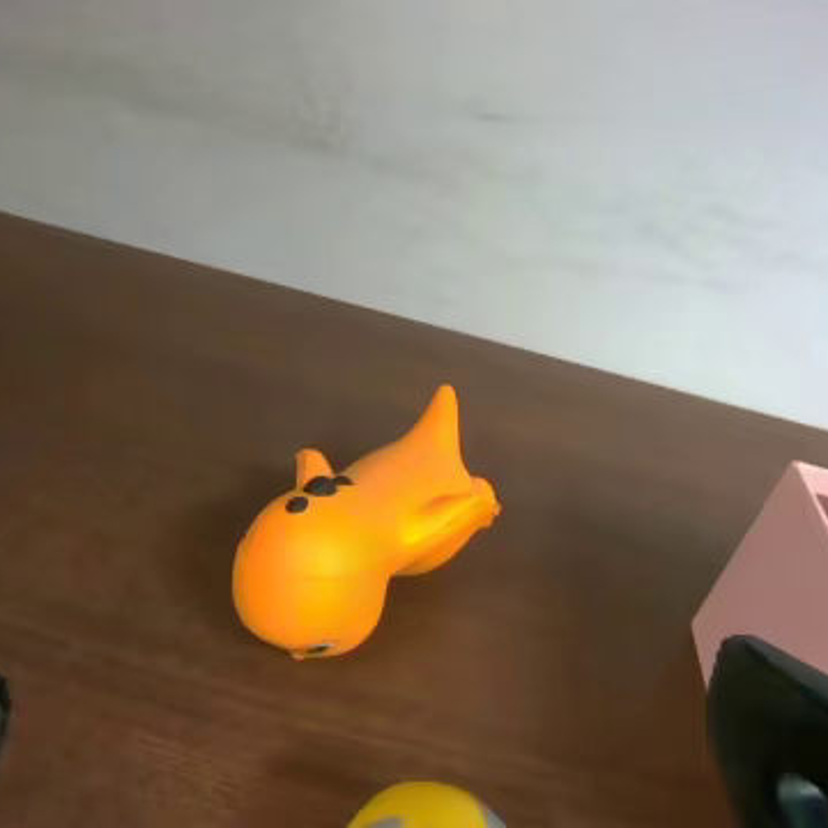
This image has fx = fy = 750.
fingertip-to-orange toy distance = 20.3 centimetres.
